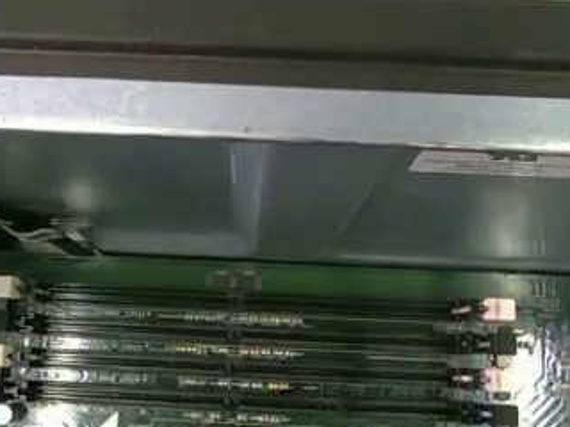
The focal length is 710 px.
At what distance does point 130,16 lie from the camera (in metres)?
0.08

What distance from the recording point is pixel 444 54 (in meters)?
0.08

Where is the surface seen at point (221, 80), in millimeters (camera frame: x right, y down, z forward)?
(-7, -15, 82)

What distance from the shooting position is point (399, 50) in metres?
0.08

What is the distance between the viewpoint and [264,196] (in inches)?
6.13

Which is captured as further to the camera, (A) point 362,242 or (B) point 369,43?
(A) point 362,242

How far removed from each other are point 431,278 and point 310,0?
159 millimetres

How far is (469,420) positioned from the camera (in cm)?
22.0

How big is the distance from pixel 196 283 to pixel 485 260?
0.09m

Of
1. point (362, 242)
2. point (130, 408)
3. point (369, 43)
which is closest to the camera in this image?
point (369, 43)

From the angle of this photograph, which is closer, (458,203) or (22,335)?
(458,203)

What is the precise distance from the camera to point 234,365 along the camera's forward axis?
22.1cm

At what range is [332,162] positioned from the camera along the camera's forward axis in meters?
0.13

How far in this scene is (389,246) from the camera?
0.20 metres

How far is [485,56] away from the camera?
0.275 ft

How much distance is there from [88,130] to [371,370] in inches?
6.35

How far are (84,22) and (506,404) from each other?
18.7 cm

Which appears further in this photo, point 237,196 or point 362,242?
point 362,242

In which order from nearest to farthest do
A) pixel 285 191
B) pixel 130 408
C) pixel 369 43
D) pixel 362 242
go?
pixel 369 43
pixel 285 191
pixel 362 242
pixel 130 408

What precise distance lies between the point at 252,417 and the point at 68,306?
0.07m

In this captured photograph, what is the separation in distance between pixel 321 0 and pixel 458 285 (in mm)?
162

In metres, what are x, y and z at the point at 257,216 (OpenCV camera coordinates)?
(-0.007, 0.001, 0.175)

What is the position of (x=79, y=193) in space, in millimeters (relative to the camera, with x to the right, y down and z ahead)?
(-49, -5, 165)
